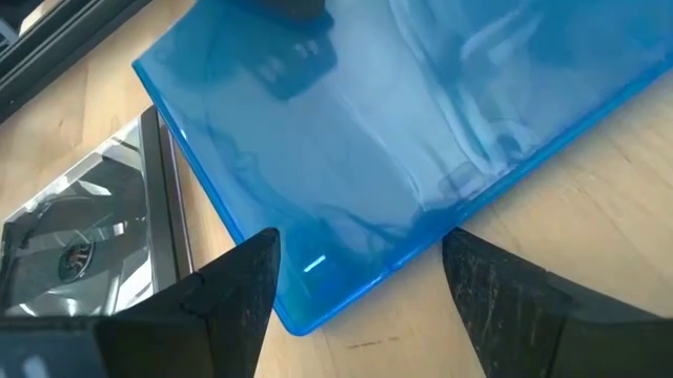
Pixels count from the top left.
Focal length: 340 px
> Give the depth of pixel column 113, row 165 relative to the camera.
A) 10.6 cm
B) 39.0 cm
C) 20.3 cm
C) 20.3 cm
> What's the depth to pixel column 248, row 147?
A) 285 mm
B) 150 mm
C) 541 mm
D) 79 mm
B) 150 mm
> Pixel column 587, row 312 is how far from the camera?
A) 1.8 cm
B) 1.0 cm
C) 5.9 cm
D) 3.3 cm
C) 5.9 cm
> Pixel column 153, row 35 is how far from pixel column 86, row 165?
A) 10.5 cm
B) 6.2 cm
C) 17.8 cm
A) 10.5 cm
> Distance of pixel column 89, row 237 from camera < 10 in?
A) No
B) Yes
B) Yes
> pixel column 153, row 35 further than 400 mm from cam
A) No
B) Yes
A) No
